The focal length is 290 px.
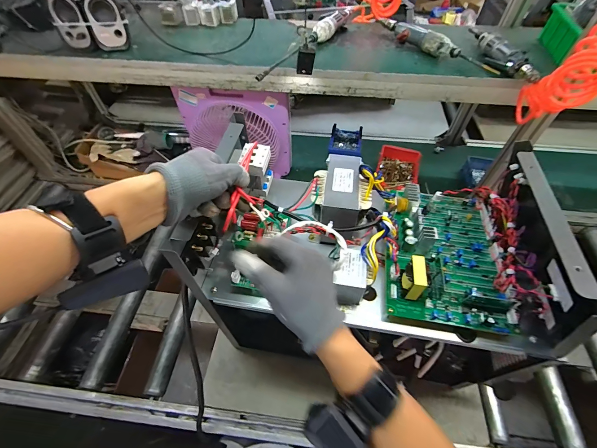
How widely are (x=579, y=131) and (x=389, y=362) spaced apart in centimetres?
138.1

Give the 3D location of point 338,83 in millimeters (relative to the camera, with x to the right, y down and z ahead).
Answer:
(95, -334, 686)

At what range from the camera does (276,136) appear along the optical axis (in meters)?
0.843

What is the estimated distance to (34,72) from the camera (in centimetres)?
75.3

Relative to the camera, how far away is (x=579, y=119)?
4.044ft

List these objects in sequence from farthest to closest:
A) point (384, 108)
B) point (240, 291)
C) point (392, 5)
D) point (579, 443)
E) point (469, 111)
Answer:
point (384, 108) > point (469, 111) > point (392, 5) > point (579, 443) > point (240, 291)

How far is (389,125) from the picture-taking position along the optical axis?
1.268m

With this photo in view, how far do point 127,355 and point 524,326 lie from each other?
115.5 centimetres

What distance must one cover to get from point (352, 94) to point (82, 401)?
0.932 meters

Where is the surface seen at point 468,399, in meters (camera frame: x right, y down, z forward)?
(0.374, 0.386, 0.631)

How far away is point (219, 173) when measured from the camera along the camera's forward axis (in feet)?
1.013

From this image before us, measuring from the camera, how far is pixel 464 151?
3.587 feet

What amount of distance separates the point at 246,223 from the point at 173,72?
0.486m

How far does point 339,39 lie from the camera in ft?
2.506

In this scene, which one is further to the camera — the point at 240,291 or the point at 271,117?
the point at 271,117

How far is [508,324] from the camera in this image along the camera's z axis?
39.4 centimetres

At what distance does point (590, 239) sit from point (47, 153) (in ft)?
6.209

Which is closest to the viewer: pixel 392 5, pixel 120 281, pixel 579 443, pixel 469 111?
pixel 120 281

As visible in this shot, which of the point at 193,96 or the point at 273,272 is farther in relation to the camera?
the point at 193,96

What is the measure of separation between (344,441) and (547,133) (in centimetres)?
153.0

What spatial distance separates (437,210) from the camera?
0.513 metres

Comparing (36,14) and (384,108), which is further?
(384,108)

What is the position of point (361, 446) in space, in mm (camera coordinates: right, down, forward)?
(56, 197, 255)
